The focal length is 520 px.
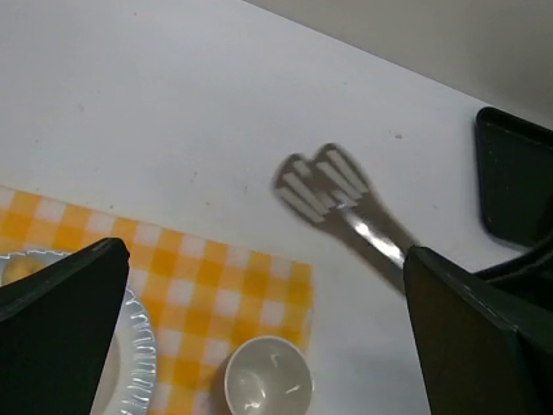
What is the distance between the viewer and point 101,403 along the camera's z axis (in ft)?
1.489

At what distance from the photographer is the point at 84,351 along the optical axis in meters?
0.122

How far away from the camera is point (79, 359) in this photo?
118 millimetres

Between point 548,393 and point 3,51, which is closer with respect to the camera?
point 548,393

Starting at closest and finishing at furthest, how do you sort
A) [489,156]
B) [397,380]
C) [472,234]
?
[397,380], [472,234], [489,156]

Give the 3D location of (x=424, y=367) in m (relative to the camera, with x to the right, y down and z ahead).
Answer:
(0.038, 0.040, 0.130)

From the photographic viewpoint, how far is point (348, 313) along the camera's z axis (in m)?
0.605

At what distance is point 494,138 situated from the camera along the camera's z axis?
2.715 feet

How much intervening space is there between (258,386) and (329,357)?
0.103 metres

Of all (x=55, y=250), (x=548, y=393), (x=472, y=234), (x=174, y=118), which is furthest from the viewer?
(x=472, y=234)

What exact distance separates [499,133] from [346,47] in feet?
0.955

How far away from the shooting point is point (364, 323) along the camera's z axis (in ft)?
1.991

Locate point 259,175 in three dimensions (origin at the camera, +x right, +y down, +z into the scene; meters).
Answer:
(-0.021, -0.040, 0.644)

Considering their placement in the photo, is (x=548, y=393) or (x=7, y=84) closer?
(x=548, y=393)

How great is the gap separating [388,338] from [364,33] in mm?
458

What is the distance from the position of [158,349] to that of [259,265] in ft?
0.445

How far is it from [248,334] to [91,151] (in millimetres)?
267

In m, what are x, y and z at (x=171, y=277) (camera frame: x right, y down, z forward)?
(-0.108, 0.072, 0.536)

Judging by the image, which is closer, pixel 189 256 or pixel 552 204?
pixel 189 256

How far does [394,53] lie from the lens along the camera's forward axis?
31.87 inches

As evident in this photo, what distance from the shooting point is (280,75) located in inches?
28.58

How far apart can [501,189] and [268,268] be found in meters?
0.421

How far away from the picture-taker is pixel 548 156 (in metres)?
0.853
